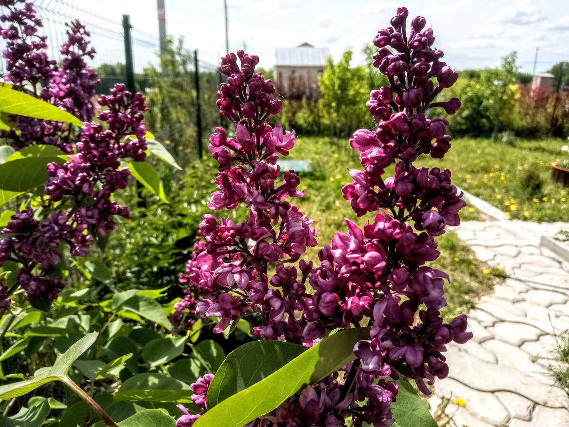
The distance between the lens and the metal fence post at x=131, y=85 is 441 centimetres.
